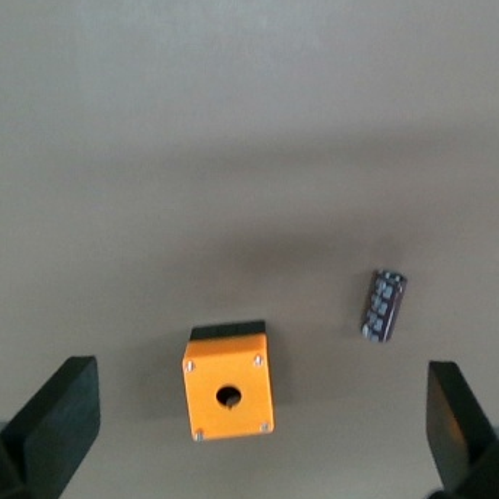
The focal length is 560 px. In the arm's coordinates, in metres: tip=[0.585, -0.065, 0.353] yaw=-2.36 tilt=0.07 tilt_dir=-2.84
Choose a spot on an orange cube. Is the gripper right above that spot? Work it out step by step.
Orange cube: at (227, 380)
Going straight down, the gripper lands at: (265, 179)
Gap right in the picture ≈ -0.038 m
Gap up in the picture ≈ -0.167 m
Picture right, in the arm's axes = (cos(yaw), sin(yaw)) = (cos(-2.36), sin(-2.36)) = (-0.710, -0.704)
Picture up, in the arm's axes = (-sin(yaw), cos(yaw)) = (0.704, -0.710)
Move = gap right · picture right + gap up · picture up = -0.038 · (-0.710, -0.704) + (-0.167) · (0.704, -0.710) = (-0.091, 0.145) m
New position = tip + move = (0.585, -0.065) + (-0.091, 0.145) = (0.494, 0.080) m
Length of the move = √((-0.091)² + 0.145²) = 0.171 m
Lined up (within 0.02 m)? 0.171 ≥ 0.02, so no
